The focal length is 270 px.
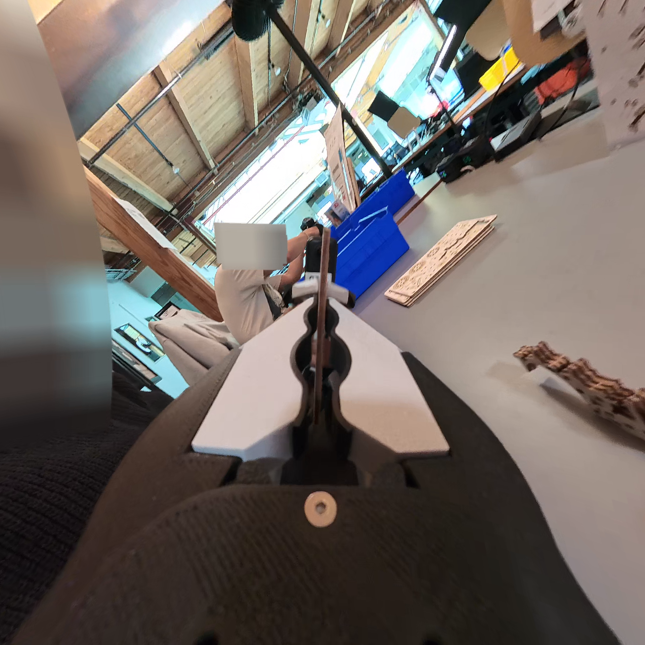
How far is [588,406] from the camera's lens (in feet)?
0.510

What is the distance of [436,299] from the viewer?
363mm

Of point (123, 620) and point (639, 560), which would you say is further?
point (639, 560)

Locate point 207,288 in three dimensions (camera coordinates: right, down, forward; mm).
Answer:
(-805, -237, 1899)

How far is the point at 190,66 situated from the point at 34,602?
14.066 ft

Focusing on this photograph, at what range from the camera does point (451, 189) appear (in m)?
0.715

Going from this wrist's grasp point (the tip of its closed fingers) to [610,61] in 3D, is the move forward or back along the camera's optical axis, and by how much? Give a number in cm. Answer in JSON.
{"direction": "forward", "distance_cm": 12.7}

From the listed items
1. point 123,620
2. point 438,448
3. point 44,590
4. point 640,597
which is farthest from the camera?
point 44,590

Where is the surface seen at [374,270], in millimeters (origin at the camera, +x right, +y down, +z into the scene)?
(114, -115, 600)

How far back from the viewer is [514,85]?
1636 millimetres

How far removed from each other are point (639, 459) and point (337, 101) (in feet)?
6.352

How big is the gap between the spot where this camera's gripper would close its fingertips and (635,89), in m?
0.405

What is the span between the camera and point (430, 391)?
79mm

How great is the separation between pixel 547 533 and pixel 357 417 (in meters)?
0.041

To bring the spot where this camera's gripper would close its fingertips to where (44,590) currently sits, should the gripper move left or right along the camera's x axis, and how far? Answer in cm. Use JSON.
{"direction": "left", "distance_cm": 15.0}

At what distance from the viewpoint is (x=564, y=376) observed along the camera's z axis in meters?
0.147

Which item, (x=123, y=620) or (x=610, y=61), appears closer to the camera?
(x=123, y=620)

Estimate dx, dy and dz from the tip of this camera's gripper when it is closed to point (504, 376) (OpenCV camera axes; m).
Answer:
(0.140, 0.056, 0.055)

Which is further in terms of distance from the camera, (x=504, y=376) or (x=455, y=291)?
(x=455, y=291)

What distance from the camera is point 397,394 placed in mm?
78

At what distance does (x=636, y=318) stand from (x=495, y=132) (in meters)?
2.475

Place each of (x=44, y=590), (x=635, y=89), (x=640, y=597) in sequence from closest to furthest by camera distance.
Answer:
(x=640, y=597), (x=44, y=590), (x=635, y=89)

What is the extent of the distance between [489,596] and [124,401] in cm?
38.1

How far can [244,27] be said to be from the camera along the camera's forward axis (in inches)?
57.01

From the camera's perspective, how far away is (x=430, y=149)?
2.476 meters

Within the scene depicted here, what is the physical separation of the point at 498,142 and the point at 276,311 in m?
1.052

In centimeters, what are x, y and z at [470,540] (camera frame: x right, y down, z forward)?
(2.5, 3.7, 4.6)
